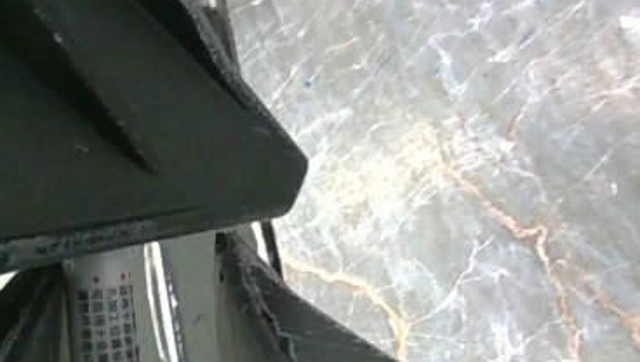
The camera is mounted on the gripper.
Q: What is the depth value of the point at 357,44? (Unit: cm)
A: 34 centimetres
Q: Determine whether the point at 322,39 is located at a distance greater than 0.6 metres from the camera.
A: no
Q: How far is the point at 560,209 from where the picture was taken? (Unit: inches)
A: 12 inches
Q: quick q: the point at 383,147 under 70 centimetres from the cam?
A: yes
